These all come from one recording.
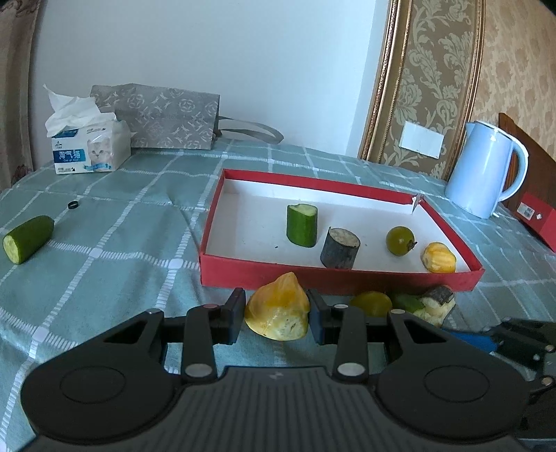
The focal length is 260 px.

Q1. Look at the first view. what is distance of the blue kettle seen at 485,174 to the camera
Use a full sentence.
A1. The distance from the camera to the blue kettle seen at 485,174 is 472 mm.

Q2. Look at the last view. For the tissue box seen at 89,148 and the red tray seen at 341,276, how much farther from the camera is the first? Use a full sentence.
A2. Along the viewing axis, the tissue box seen at 89,148 lies beyond the red tray seen at 341,276 by 122 mm.

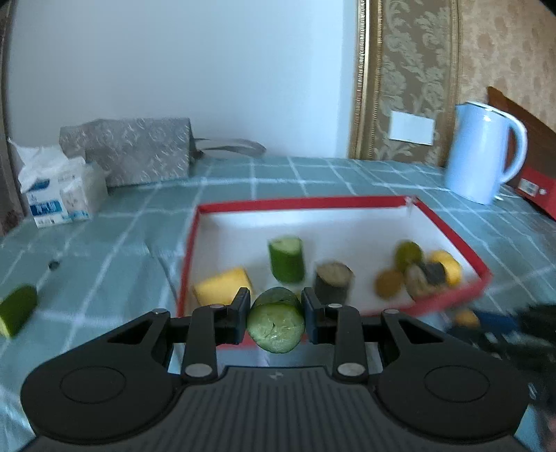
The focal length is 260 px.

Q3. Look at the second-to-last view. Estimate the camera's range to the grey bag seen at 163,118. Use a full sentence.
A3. The camera is separated from the grey bag seen at 163,118 by 450 mm.

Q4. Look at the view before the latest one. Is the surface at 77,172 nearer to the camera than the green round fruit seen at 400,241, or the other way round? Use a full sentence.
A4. Between the green round fruit seen at 400,241 and the surface at 77,172, the one closer to the camera is the green round fruit seen at 400,241.

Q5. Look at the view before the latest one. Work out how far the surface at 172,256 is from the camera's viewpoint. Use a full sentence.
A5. The range from the camera to the surface at 172,256 is 230 mm.

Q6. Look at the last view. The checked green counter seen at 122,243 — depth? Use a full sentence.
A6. The distance between the lens and the checked green counter seen at 122,243 is 292 mm.

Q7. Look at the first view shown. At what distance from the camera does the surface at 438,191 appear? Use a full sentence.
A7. Along the camera's viewing axis, the surface at 438,191 is 581 mm out.

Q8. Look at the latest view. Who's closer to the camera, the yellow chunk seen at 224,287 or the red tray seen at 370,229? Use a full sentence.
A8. In the depth comparison of the yellow chunk seen at 224,287 and the red tray seen at 370,229, the closer one is the yellow chunk.

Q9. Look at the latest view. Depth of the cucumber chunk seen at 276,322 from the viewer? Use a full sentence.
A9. Judging by eye, the cucumber chunk seen at 276,322 is 123 mm from the camera.

